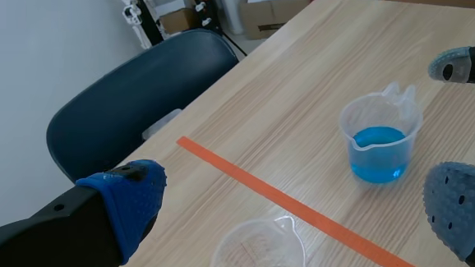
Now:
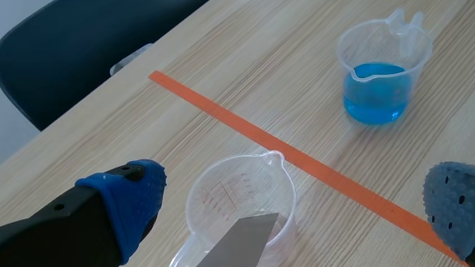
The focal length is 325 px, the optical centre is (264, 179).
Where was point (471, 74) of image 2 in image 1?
[466, 133]
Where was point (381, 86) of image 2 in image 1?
[380, 152]
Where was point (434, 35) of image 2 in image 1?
[430, 97]
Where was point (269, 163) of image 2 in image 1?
[282, 226]
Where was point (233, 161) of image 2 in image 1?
[251, 225]
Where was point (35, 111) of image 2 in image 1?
[78, 174]
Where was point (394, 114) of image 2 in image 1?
[396, 173]
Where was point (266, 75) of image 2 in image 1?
[280, 139]
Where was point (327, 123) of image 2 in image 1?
[336, 182]
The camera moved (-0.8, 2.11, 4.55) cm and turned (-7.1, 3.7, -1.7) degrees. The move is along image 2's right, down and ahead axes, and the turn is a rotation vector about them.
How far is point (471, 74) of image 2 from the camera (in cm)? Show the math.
In image 1: (466, 133)
Lens distortion: small
With the camera's turn undone = (466, 133) rotated by (7.1, -3.7, 1.7) degrees = (444, 99)
Parallax in x = 444 − 471 = -27 px
Pixels from centre = 444 − 264 = 180 px
Depth = (focal length × move right − pixels from centre × move ahead) / parallax = (325 × (-0.8) − 180 × 4.55) / (-27) = (-260 − 819) / (-27) = -1079 / (-27) = 40.0 cm
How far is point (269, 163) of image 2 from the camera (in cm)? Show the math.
In image 1: (282, 226)
Lens distortion: small
With the camera's turn undone = (282, 226) rotated by (7.1, -3.7, 1.7) degrees = (260, 186)
Parallax in y = 186 − 163 = 23 px
Pixels from centre = 186 − 179 = 7 px
Depth = (focal length × move down − pixels from centre × move ahead) / parallax = (325 × 2.11 − 7 × 4.55) / 23 = (685.75 − 31.85) / 23 = 653.9 / 23 = 28.4 cm
